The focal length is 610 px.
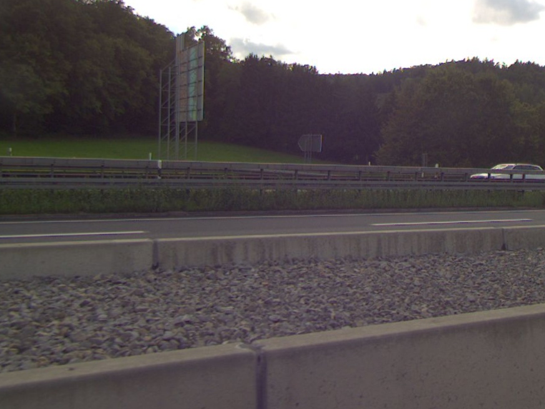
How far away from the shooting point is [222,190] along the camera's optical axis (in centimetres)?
2012

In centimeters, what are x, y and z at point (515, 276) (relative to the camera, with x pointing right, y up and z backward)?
(188, -54, -459)

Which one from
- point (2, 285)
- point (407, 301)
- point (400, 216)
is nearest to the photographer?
point (407, 301)

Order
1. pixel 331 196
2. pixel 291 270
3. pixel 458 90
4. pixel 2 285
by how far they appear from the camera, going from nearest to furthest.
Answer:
pixel 2 285
pixel 291 270
pixel 331 196
pixel 458 90

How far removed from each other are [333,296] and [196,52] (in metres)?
31.3

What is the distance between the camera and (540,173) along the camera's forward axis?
31.1 meters

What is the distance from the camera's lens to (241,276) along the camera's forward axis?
437 centimetres

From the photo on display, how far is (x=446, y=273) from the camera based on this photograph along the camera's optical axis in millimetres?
4671

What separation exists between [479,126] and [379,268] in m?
56.4

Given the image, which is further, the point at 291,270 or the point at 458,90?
the point at 458,90

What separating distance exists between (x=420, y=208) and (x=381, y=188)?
1966mm

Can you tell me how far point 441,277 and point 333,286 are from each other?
3.09 ft

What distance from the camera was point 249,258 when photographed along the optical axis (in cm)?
486

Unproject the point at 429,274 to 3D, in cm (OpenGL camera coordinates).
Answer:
(120, -51, -462)

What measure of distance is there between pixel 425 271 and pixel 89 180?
15497mm

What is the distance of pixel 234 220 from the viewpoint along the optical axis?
16.1 meters

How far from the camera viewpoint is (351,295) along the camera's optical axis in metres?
3.93

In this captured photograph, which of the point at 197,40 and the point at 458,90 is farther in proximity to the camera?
the point at 458,90

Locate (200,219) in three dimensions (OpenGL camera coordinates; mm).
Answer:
(-1799, -360, -16014)

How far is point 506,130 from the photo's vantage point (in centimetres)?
5298

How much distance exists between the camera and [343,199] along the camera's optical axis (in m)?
21.8

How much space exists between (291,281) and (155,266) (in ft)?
3.41

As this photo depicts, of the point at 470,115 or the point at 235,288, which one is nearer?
the point at 235,288
